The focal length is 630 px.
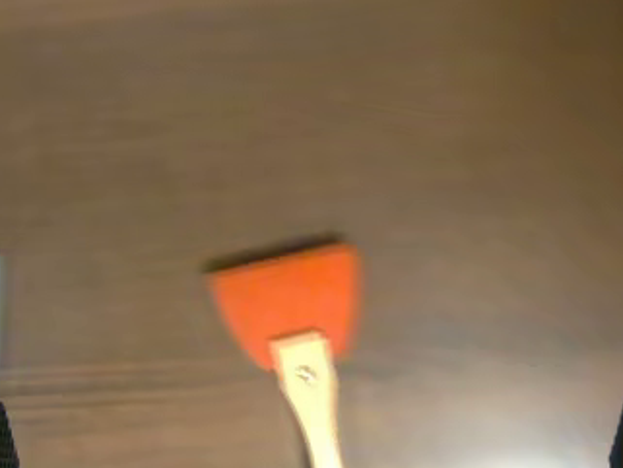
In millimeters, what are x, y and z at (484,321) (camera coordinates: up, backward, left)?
(-61, -445, -121)

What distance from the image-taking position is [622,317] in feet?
1.479

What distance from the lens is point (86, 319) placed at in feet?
1.411

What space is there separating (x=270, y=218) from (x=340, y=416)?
14.4 cm

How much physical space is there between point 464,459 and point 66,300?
0.293 meters

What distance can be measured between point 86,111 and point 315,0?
0.592 feet

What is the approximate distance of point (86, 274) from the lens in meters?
0.431

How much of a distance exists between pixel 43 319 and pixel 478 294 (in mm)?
300

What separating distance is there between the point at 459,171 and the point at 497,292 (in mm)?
89

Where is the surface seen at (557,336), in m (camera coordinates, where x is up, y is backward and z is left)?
(-0.072, -0.448, -0.173)

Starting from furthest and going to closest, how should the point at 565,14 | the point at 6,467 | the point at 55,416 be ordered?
the point at 565,14 → the point at 55,416 → the point at 6,467

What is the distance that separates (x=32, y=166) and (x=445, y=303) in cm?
30.3

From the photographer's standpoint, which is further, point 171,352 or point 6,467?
point 171,352

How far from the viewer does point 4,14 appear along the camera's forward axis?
43.3 cm

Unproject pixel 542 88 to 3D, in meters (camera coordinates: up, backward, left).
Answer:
(0.106, -0.453, -0.168)

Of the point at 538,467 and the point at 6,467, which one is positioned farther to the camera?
the point at 538,467

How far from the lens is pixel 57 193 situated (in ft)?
1.416

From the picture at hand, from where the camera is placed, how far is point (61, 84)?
1.423ft

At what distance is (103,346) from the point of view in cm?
43.0

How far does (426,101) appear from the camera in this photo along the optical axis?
44.8 cm

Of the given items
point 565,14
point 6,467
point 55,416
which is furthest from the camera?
point 565,14

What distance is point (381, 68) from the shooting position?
1.465 feet

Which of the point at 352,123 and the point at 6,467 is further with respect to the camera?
the point at 352,123
